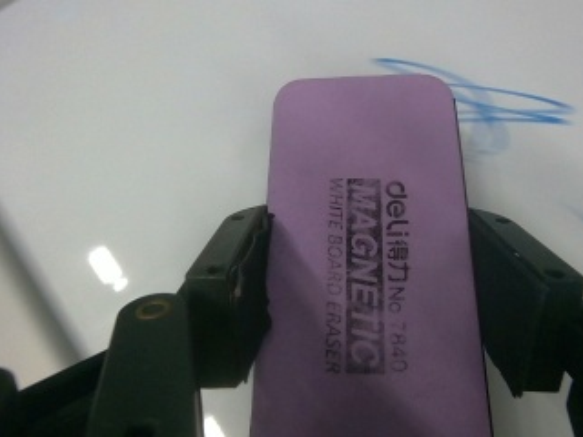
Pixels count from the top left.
Check: the blue marker scribble seen at (487, 101) nearer than 9 centimeters to camera? (yes/no)
no
Check: the surface at (285, 44) nearer than 20 centimeters to camera? (yes/no)
yes
Check: the surface at (55, 250) nearer than 29 centimeters to camera? (yes/no)
yes
Check: the surface at (520, 31) nearer than 7 centimeters to camera? (yes/no)
no
Check: the surface at (232, 346) nearer than 20 centimeters to camera? (yes/no)
yes
Check: the surface at (306, 283) nearer than 10 centimeters to camera? (yes/no)
yes
